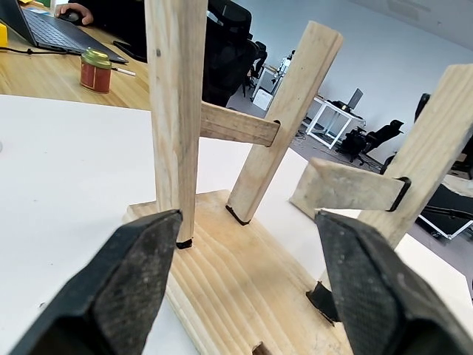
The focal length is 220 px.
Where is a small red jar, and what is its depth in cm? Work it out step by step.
Pixel: (96, 72)
Endpoints: (95, 91), (96, 50)
Apparent size = sqrt((96 - 95)**2 + (91 - 50)**2) = 41 px
Actual size ~ 7.9 cm
Depth = focal length * actual size / apparent size = 220 * 7.9 / 41 = 42.4 cm
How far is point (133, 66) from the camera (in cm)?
68.5
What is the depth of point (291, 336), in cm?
18.3
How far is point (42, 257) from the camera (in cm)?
17.8
